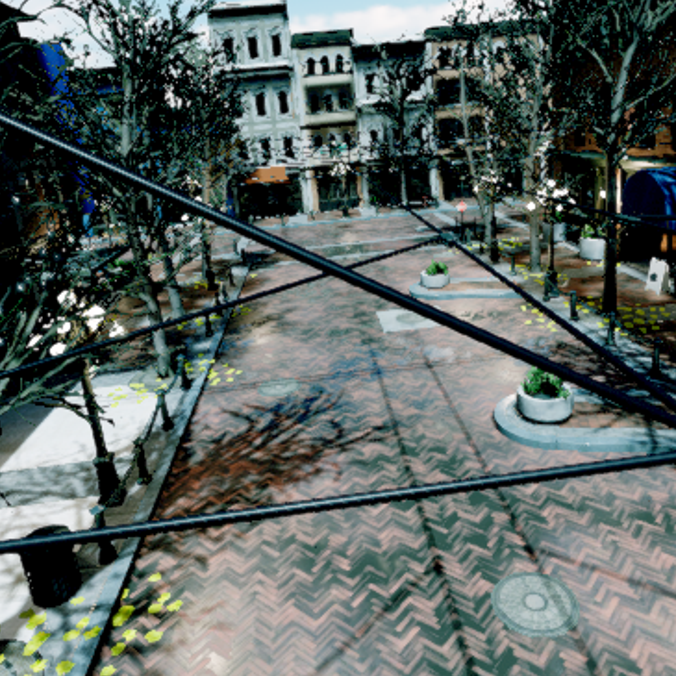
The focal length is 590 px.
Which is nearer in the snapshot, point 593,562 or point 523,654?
point 523,654

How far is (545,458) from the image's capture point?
10.5 metres

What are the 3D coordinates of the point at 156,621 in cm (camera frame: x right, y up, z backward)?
(-231, -361, -807)

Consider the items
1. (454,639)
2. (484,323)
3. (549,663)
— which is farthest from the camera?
(484,323)

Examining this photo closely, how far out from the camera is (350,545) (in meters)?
8.98

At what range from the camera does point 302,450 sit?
11660 mm

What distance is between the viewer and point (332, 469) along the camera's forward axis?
10.9 meters

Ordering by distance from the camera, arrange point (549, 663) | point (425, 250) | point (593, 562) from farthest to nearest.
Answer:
point (425, 250)
point (593, 562)
point (549, 663)

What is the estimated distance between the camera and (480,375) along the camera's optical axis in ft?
46.0

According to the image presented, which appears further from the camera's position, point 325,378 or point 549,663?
point 325,378

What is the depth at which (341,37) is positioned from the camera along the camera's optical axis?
38975 mm

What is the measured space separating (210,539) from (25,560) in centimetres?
253

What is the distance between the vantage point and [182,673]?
287 inches

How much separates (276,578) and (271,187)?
125 ft

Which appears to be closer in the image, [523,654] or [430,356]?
[523,654]

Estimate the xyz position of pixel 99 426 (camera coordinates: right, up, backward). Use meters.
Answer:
(-3.87, -1.41, -10.01)

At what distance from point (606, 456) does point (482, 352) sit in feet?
17.4

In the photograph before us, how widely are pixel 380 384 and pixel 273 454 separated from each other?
3547 millimetres

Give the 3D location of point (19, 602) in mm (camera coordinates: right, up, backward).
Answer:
(-4257, -3515, -8482)

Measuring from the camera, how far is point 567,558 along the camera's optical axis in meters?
8.22

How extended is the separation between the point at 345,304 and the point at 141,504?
11604 millimetres

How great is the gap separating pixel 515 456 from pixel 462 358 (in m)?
4.71

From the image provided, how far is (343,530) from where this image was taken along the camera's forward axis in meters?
9.32
